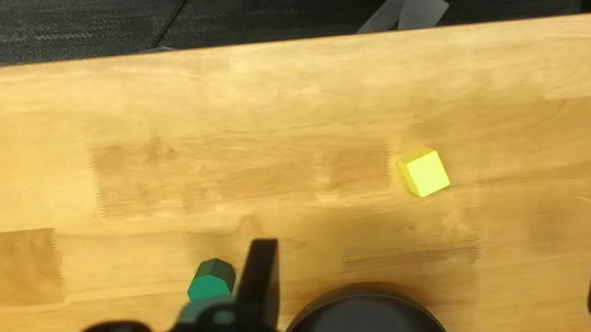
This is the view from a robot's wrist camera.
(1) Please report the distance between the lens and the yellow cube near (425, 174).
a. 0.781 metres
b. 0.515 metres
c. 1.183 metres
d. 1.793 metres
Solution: b
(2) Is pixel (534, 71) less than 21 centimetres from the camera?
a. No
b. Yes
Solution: a
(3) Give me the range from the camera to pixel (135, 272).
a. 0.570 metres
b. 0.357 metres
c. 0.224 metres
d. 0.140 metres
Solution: a
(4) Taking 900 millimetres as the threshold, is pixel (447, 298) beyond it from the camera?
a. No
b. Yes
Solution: a
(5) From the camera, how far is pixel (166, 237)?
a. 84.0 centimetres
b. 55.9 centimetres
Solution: b
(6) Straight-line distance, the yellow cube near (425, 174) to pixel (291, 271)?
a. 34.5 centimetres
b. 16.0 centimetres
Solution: b
